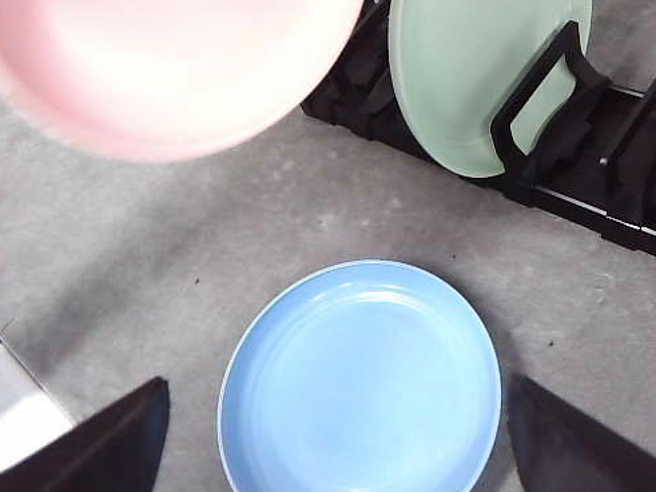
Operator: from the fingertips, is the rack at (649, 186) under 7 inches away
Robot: no
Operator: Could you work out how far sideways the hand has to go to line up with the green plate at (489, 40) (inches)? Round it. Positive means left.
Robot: -4
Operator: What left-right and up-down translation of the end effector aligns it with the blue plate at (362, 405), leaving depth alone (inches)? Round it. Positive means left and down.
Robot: (-1, 7)
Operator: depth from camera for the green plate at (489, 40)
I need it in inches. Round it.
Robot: 17
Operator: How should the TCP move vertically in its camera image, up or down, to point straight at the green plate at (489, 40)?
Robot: up
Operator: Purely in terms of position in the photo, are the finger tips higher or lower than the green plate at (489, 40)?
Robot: lower
